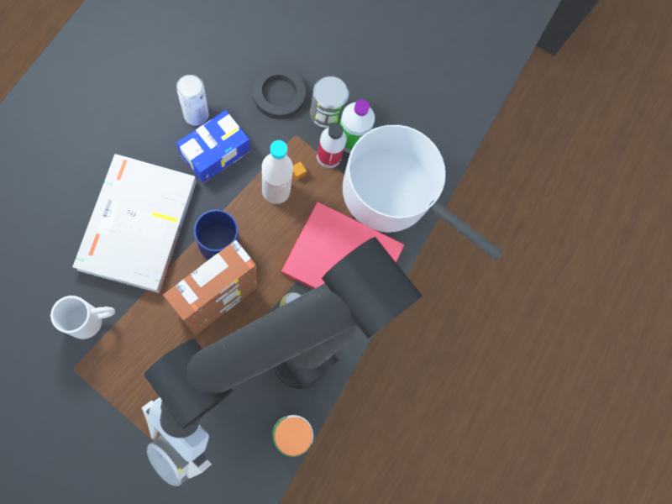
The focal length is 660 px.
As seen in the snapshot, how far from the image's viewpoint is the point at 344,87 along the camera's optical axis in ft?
4.515

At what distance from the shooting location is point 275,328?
0.831 metres

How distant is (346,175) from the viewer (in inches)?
53.41

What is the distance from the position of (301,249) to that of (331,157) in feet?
0.663

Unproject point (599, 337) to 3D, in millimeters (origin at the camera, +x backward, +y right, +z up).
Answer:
(-2226, 886, -287)

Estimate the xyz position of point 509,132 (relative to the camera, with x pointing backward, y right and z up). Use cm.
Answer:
(-237.7, 62.3, 43.0)

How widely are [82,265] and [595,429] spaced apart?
5.507ft

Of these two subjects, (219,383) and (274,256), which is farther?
(274,256)

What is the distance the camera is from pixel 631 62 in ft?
8.216

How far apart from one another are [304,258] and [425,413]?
95.3cm

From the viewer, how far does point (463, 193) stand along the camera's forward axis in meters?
2.299

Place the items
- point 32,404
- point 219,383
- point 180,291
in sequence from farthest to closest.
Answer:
1. point 32,404
2. point 180,291
3. point 219,383

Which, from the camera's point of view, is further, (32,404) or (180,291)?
(32,404)

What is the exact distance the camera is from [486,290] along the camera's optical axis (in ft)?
7.294

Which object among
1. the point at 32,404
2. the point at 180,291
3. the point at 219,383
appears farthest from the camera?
the point at 32,404

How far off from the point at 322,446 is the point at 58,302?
1076 millimetres

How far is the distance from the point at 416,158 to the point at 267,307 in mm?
460

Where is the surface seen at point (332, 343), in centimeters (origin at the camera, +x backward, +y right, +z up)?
(-96.6, -0.6, -13.4)

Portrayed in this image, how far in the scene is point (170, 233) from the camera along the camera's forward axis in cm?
133.9

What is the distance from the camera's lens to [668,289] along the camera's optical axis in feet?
7.530

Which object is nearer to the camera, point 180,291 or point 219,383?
point 219,383

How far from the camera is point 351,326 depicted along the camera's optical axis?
2.668 feet

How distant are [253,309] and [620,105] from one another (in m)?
1.773
